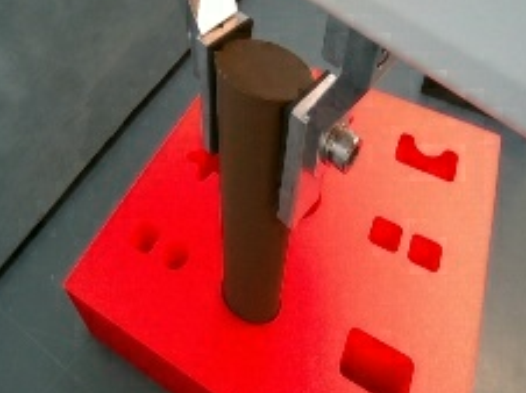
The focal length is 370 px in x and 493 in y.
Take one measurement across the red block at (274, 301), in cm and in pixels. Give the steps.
Physical span ≈ 24.1 cm
Edge pixels: (69, 277), (478, 325)
Span in the image = √((478 − 69)² + (325 − 277)²) = 412 px
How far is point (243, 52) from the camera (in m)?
0.130
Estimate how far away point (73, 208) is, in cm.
32.5
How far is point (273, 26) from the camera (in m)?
0.451
